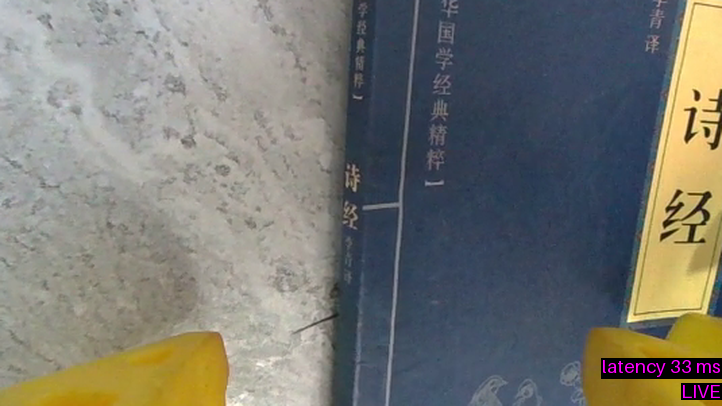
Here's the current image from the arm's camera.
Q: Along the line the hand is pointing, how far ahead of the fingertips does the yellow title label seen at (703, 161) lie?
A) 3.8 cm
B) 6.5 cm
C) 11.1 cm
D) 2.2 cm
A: B)
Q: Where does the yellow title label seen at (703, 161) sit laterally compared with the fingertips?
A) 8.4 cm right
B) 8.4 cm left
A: A)
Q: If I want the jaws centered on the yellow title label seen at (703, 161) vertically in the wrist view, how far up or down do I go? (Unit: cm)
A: 0.8 cm up.
